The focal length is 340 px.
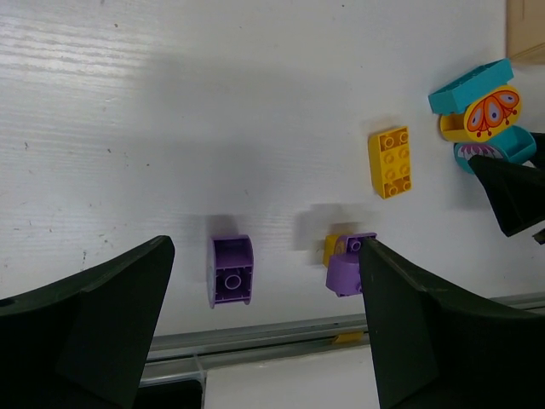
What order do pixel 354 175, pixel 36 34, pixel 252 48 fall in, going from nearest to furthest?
pixel 36 34 < pixel 252 48 < pixel 354 175

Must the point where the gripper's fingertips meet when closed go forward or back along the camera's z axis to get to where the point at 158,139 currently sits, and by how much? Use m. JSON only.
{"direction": "forward", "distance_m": 0.103}

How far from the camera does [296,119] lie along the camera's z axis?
0.282 meters

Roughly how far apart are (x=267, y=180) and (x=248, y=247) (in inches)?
2.43

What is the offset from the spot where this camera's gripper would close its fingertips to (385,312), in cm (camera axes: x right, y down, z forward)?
(4.2, 1.6, -4.4)

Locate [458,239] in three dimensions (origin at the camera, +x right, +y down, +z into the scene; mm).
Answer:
(222, 37, 396)

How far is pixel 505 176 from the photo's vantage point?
11.29 inches

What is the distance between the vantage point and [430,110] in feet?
1.054

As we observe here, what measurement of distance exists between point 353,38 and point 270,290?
0.240m

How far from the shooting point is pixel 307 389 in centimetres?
39.6

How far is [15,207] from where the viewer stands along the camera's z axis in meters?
0.237

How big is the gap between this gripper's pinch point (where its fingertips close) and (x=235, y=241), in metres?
0.128

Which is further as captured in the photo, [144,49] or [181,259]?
[181,259]

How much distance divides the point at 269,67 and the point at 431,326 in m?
0.235

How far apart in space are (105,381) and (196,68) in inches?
8.38

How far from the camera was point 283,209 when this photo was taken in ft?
1.008

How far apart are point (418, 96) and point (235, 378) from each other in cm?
33.5

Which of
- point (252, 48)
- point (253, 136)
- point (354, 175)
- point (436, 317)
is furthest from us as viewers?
point (354, 175)

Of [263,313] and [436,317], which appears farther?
[263,313]

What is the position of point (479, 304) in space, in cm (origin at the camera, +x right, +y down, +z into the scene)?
(4.6, 2.1, 7.3)

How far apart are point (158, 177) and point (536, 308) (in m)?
0.569

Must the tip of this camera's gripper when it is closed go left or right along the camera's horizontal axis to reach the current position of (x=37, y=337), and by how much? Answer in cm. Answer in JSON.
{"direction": "left", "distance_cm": 4.3}

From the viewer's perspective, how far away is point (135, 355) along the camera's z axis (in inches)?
4.49

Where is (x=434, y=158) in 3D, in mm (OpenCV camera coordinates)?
(167, -51, 343)

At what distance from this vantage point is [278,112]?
0.275m

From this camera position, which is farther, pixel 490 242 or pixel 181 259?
pixel 490 242

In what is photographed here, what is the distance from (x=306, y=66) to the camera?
10.61 inches
